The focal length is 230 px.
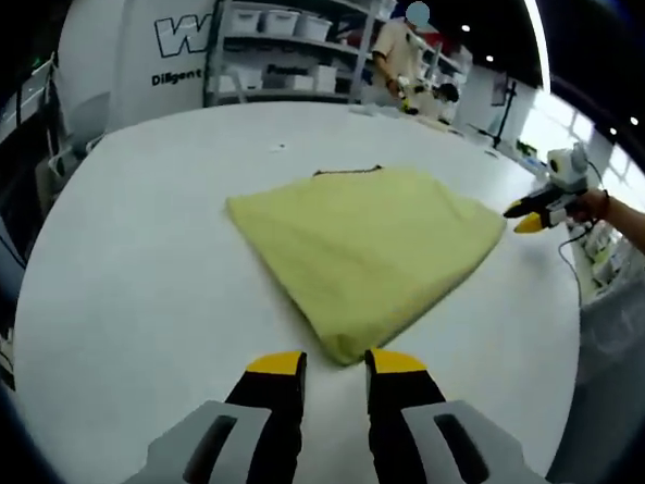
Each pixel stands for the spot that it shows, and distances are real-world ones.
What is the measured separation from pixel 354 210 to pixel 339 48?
238.8cm

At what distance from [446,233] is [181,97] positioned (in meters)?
2.568

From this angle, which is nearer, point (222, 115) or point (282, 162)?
point (282, 162)

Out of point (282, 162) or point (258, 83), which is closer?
point (282, 162)

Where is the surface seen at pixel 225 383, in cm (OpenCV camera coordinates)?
(-5.9, 8.3, 11.0)

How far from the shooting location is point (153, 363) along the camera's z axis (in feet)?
0.343

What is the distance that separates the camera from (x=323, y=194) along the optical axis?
10.79 inches

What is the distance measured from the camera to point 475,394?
0.371 ft

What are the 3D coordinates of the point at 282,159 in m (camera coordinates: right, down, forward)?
(-0.066, -0.133, 0.354)

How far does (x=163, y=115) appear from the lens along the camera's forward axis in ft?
5.410

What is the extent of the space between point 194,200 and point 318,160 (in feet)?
0.693

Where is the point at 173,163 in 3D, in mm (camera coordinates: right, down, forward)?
(-249, -130, 311)

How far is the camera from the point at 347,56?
2.260 metres

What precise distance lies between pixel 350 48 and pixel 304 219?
251.3cm

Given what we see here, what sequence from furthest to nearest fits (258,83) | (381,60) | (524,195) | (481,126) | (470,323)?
(481,126) > (258,83) > (381,60) > (524,195) > (470,323)

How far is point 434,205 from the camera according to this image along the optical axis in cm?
30.3

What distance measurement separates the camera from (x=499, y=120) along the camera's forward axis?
56.14 inches

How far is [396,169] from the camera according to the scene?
1.281ft

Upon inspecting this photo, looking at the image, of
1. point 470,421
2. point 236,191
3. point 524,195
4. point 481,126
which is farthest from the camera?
point 481,126

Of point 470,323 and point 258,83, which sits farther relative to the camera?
point 258,83

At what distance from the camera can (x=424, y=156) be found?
0.527 metres

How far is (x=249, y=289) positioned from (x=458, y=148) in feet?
3.207

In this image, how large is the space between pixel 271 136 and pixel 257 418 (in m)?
0.487
